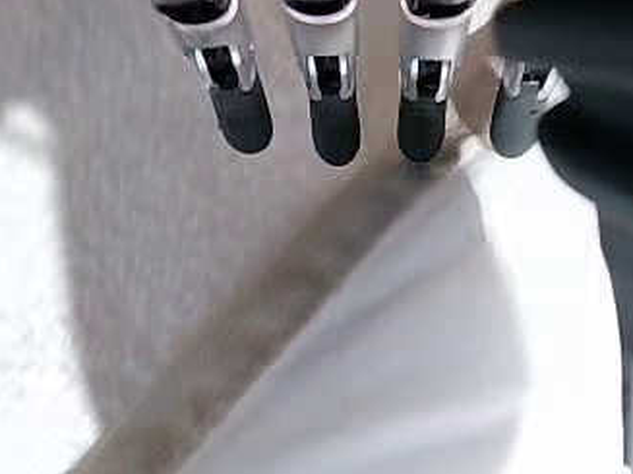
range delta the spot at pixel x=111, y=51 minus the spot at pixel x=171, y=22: 106 mm.
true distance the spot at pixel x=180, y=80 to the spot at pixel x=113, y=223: 60 mm.
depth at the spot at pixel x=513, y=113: 189 mm.
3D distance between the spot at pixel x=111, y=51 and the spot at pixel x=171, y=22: 119 mm.
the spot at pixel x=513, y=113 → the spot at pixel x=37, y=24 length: 182 mm.
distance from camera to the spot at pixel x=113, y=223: 228 mm.
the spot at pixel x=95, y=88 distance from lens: 241 mm.
